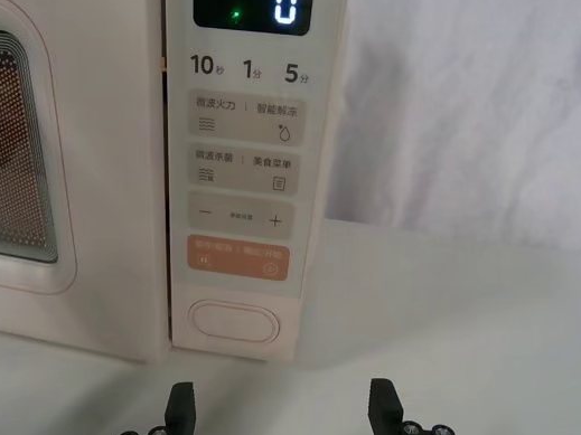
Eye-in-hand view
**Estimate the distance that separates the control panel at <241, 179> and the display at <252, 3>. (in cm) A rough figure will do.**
Best guess: 8 centimetres.

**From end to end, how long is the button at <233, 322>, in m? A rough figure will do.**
Roughly 0.06 metres at its longest.

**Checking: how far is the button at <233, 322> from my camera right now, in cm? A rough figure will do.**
Around 28 centimetres.

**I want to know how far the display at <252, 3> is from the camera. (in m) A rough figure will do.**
0.19 metres, roughly.

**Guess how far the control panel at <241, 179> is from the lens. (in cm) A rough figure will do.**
I'd say 23 centimetres.

